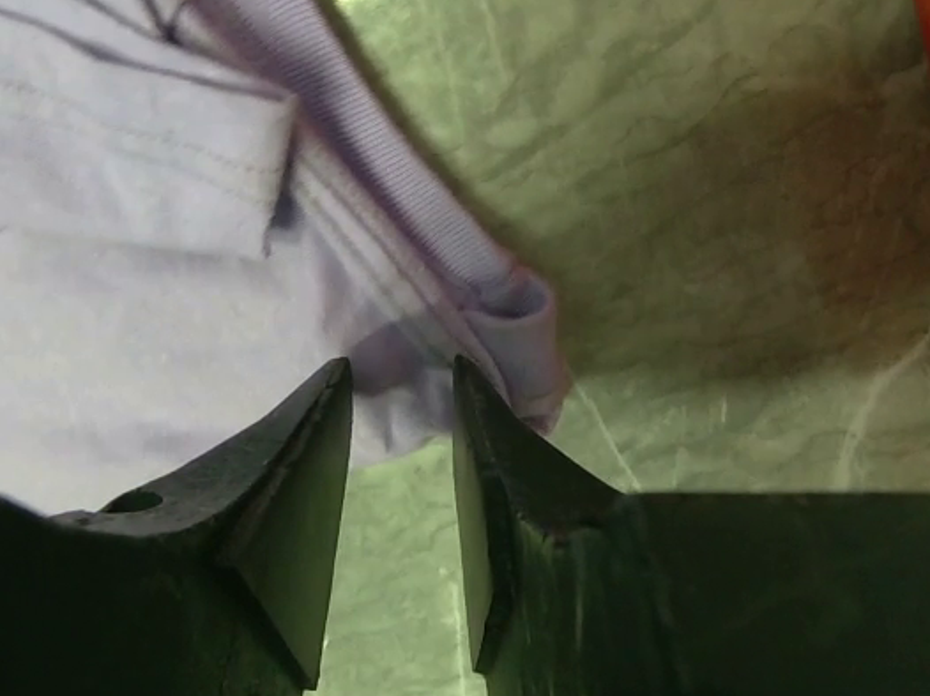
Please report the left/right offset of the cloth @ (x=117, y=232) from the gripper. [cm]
Close to 6.2cm left.
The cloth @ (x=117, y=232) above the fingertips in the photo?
Yes.
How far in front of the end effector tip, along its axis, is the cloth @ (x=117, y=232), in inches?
1.0in ahead.
